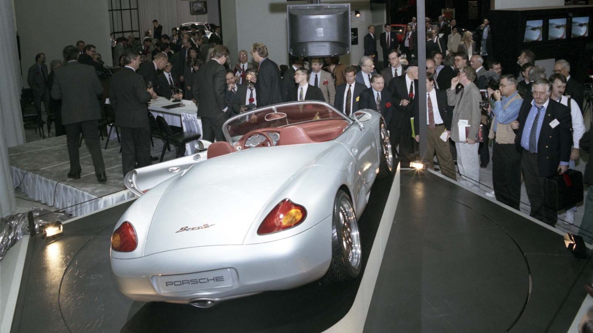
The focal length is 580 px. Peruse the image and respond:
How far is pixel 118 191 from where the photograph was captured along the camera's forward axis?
6688 mm

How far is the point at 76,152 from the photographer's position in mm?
7496

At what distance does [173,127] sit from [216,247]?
666 centimetres

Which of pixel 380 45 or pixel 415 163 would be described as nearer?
pixel 415 163

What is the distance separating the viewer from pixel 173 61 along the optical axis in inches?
524

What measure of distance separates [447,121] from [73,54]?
15.5ft

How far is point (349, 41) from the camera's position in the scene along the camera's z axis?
709 centimetres

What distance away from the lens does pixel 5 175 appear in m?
6.88

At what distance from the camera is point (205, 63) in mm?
7848

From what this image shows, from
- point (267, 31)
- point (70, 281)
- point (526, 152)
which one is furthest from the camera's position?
point (267, 31)

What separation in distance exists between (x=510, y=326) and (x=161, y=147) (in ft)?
23.7

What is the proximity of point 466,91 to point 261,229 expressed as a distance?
14.3 ft

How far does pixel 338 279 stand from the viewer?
320 cm

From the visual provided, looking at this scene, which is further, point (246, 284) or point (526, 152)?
point (526, 152)

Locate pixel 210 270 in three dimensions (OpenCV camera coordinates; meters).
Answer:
(-0.42, 0.51, 2.83)

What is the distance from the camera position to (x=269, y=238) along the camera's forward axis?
2.84 m

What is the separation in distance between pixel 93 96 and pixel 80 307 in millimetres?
4298

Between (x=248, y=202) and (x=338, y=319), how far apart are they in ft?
2.49

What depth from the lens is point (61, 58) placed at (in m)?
15.8

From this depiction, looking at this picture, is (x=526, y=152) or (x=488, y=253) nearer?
(x=488, y=253)

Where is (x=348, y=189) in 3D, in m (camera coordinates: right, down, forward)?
(0.31, 0.14, 3.48)

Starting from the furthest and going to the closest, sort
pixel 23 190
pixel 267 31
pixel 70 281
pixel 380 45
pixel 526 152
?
pixel 380 45
pixel 267 31
pixel 23 190
pixel 526 152
pixel 70 281

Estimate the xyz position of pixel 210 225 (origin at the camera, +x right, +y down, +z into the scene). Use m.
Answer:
(-0.44, 0.30, 2.96)
